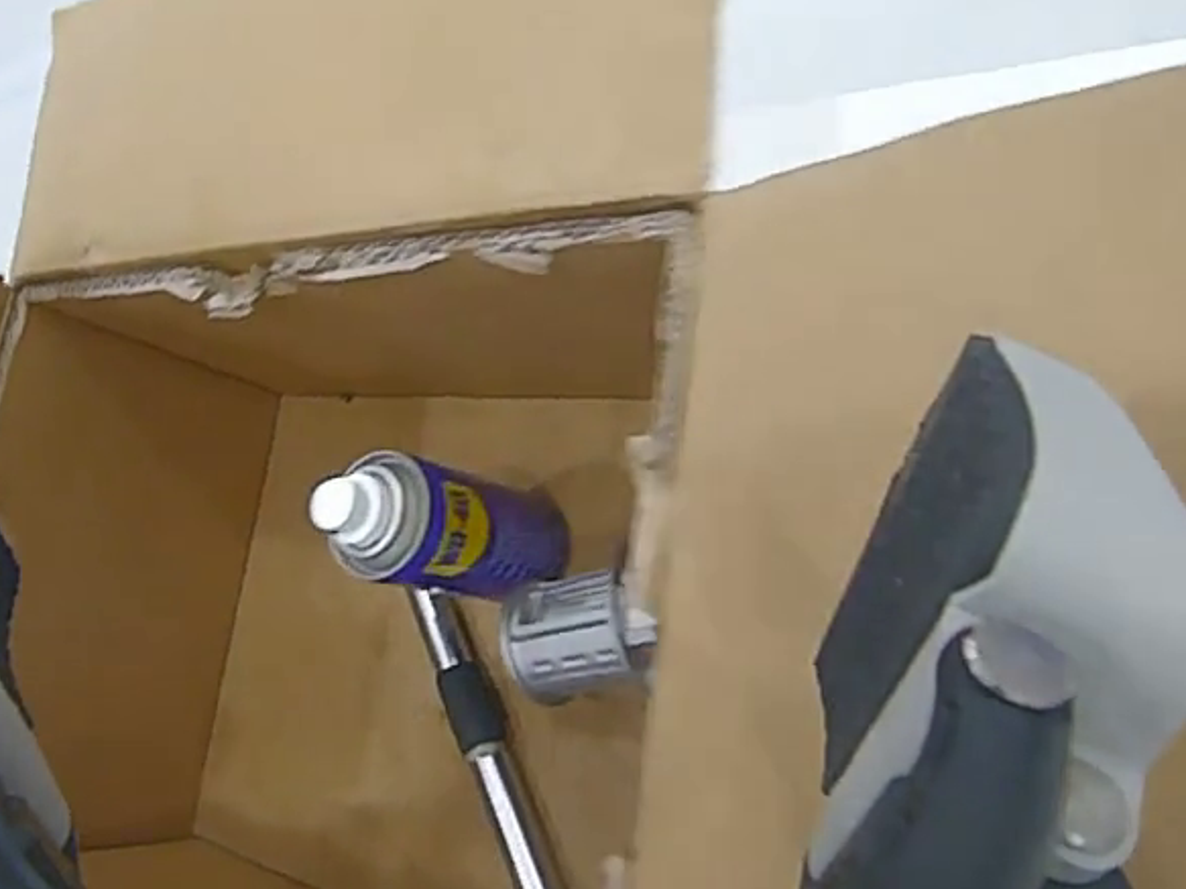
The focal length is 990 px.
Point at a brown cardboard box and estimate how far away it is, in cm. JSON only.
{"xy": [379, 169], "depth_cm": 29.2}
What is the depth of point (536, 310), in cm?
31.1
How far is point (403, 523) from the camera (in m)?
0.320
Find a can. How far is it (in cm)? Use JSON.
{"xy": [397, 519], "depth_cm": 32.0}
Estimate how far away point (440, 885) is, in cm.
38.6
